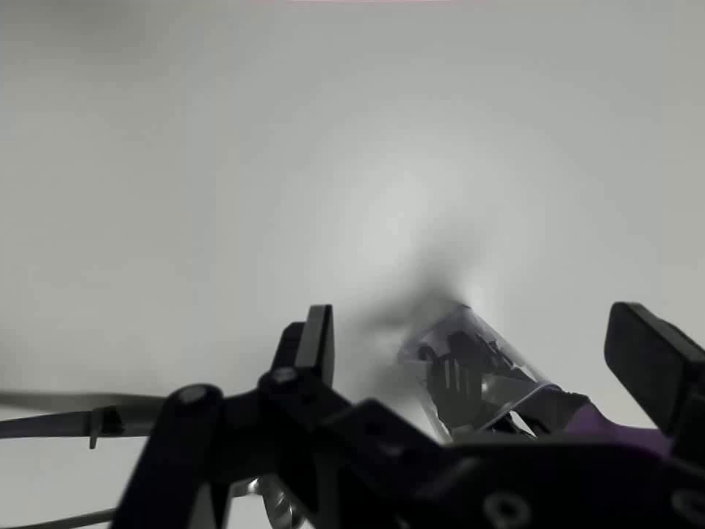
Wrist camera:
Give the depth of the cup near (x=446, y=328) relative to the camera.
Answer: Looks like 53 cm.
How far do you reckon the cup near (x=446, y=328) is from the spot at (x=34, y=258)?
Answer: Roughly 39 cm.
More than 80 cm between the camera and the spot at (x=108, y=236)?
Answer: no
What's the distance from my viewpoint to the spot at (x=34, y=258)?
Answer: About 44 cm.
